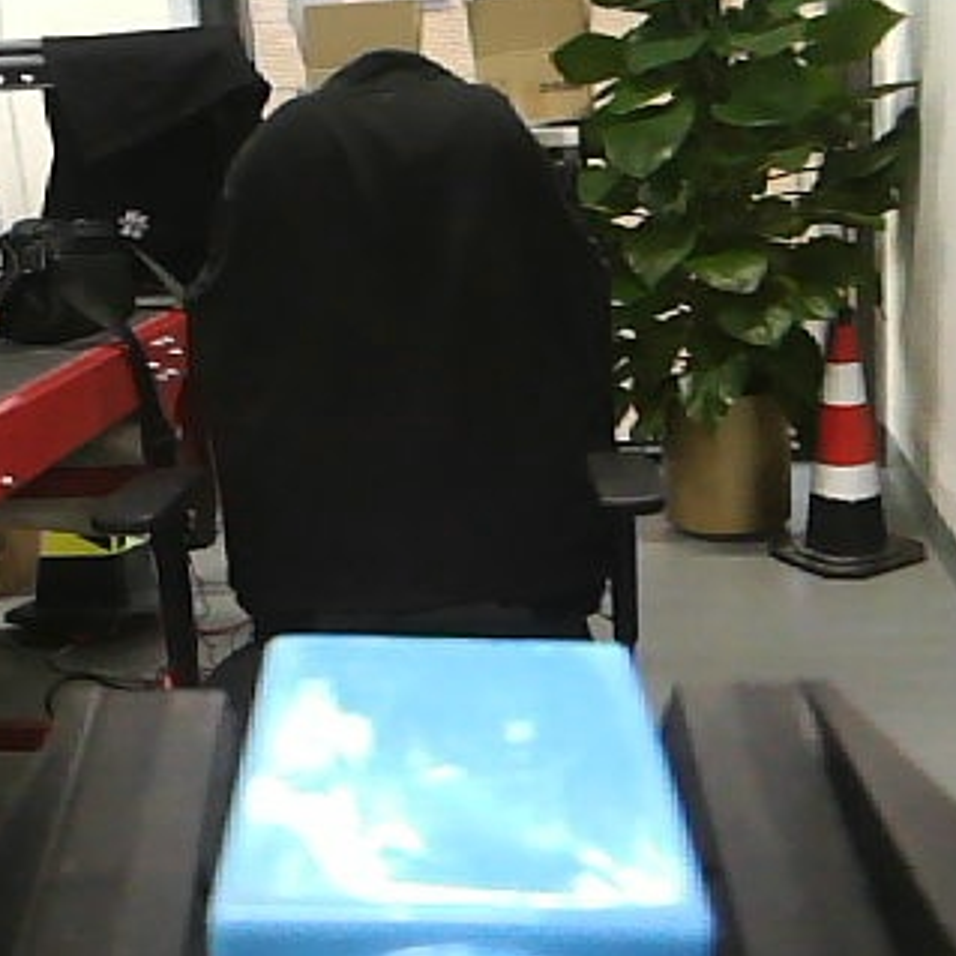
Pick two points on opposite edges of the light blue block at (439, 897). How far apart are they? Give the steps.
Actual span: about 2.7 cm
Edges: (214, 897), (705, 897)
Apparent span = 705 - 214 = 491 px
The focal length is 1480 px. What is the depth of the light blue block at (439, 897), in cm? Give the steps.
Distance from the camera = focal length * actual span / apparent span = 1480 * 2.7 / 491 = 8.1 cm
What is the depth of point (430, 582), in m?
1.941
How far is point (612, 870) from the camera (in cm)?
8.4
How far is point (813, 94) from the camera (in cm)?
304.7
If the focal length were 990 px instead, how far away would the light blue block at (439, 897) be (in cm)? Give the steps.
Distance from the camera = focal length * actual span / apparent span = 990 * 2.7 / 491 = 5.4 cm
